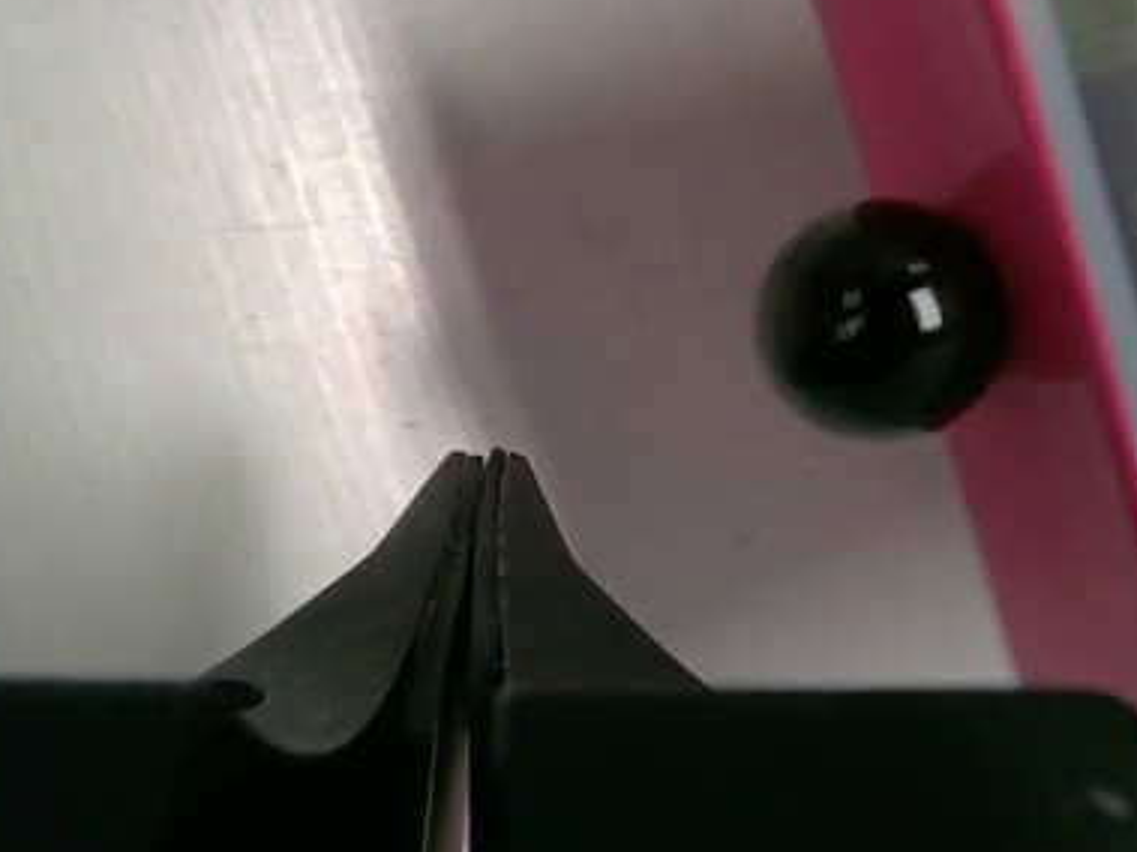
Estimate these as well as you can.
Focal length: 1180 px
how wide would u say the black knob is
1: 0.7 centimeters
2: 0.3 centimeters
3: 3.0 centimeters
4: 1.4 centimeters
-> 3: 3.0 centimeters
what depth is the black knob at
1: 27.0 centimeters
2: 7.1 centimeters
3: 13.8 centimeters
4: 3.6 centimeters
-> 3: 13.8 centimeters
